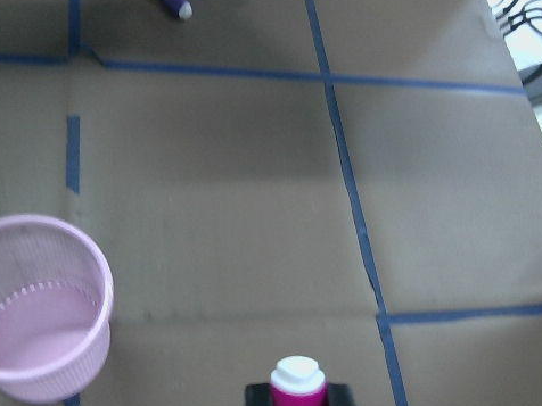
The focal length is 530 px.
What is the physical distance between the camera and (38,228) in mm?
294

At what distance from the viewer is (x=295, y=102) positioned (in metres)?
0.51

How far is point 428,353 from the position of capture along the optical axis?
42.0 centimetres

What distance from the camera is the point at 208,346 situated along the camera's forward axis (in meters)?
0.38

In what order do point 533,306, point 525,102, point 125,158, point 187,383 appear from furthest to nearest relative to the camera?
point 525,102 → point 533,306 → point 125,158 → point 187,383

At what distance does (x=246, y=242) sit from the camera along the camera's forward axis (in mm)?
427

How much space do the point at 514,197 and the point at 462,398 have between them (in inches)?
8.39

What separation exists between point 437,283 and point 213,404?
0.711 feet

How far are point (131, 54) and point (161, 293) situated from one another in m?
0.23

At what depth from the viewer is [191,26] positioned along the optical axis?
0.52 metres

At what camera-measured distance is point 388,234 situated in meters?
0.46

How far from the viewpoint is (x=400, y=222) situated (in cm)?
47.3

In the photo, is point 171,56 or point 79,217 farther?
point 171,56

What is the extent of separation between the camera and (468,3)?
2.127 ft

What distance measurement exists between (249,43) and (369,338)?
307 millimetres

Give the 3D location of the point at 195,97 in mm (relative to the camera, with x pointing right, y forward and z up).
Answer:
(-69, 482, 96)

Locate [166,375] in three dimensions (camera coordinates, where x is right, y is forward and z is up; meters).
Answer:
(-0.073, 0.363, -0.121)

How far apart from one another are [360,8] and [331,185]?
239 millimetres

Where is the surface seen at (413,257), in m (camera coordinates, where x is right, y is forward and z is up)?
(0.124, 0.459, -0.048)

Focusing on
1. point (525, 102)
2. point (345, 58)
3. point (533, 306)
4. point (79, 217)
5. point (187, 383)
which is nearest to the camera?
point (187, 383)

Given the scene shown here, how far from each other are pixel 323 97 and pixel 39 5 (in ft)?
0.91

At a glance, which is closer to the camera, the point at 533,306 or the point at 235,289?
the point at 235,289

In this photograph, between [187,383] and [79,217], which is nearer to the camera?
[187,383]
